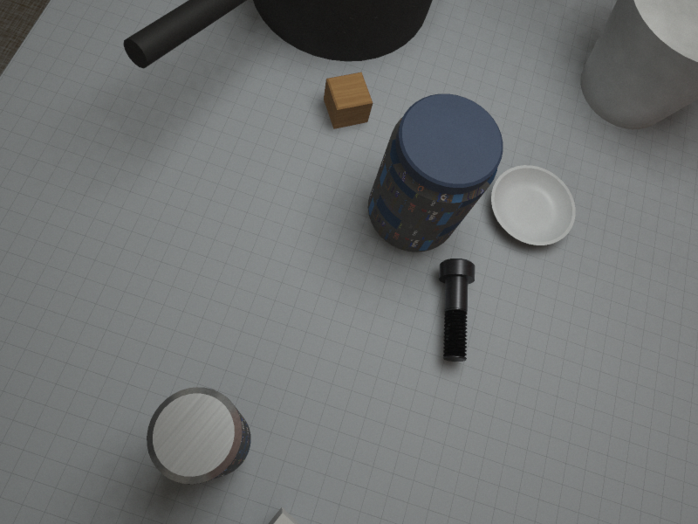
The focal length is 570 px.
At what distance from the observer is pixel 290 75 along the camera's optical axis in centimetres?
56.5

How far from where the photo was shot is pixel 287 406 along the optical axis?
0.461 meters

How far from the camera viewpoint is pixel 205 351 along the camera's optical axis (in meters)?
0.467

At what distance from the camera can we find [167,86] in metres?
0.544

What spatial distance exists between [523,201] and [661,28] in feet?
0.593

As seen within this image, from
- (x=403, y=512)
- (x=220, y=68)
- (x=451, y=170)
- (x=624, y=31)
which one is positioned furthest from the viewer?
(x=220, y=68)

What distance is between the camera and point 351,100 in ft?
1.714

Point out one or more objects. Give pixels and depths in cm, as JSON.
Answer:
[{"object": "jar", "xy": [434, 171], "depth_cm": 39.8}, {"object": "bowl", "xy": [533, 205], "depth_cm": 54.5}, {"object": "block", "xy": [347, 99], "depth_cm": 52.2}, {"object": "bolt", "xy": [455, 306], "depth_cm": 48.1}]

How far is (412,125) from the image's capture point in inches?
16.09

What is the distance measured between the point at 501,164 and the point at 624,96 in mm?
132

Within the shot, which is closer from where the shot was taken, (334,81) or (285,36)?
(334,81)

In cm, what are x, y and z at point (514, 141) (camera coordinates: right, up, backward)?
(16.6, 12.1, -57.1)

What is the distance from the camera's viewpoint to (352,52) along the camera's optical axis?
1.858 feet

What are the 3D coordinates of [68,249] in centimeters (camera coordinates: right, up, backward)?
(-23.8, 1.1, -48.1)

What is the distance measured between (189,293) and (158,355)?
0.184 feet

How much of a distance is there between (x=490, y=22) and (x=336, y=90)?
21.7 centimetres

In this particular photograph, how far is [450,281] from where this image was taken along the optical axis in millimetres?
490

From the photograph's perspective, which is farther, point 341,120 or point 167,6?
point 167,6
